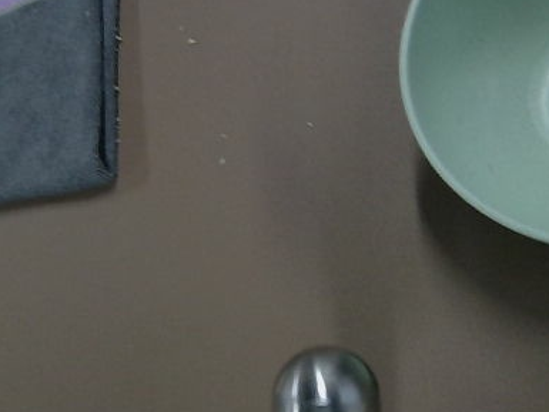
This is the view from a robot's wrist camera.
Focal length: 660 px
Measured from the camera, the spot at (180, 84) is 13.2 in away.
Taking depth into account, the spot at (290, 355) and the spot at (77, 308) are 4.7 in apart.
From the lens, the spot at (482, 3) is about 9.8 in away.
